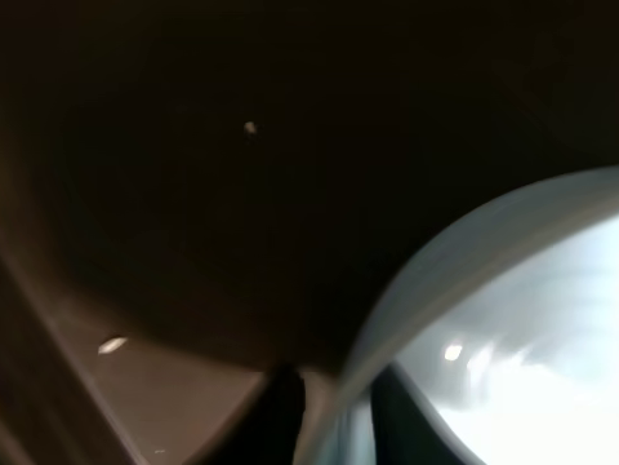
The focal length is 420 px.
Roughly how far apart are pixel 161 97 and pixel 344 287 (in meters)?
0.053

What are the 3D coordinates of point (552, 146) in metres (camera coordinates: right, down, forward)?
(0.047, -0.016, 0.078)

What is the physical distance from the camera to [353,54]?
76mm

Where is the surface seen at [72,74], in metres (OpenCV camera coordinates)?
(-0.045, -0.030, 0.082)

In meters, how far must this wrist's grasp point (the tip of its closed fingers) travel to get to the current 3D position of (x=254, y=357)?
0.017

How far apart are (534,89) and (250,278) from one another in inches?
2.66

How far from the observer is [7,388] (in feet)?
0.344

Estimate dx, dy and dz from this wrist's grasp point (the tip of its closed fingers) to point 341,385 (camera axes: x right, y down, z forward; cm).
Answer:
(0.4, 0.1, 0.0)

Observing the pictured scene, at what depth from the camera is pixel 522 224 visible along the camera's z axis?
3.28 inches

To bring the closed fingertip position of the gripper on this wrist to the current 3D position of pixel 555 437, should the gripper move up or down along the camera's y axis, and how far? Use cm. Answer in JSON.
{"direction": "down", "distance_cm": 1.9}

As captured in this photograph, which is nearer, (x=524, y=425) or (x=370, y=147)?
(x=370, y=147)

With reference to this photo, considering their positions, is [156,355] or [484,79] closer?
[484,79]

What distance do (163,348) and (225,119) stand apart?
0.055 metres

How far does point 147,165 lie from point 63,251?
0.095 feet

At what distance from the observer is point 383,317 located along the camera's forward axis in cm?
9.0

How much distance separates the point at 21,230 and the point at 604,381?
140 mm

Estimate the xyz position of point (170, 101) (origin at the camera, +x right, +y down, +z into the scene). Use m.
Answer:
(-0.027, -0.025, 0.082)

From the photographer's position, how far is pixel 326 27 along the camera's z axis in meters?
0.075

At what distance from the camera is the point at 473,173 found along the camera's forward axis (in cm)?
8.1

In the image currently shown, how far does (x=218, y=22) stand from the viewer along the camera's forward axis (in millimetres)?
77

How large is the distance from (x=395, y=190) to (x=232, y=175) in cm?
3.3

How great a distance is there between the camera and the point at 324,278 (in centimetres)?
9.1

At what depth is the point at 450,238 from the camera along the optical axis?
0.084 meters

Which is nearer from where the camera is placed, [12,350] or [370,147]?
[370,147]

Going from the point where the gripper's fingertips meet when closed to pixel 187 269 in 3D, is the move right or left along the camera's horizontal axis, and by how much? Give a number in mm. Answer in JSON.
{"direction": "left", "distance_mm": 30}
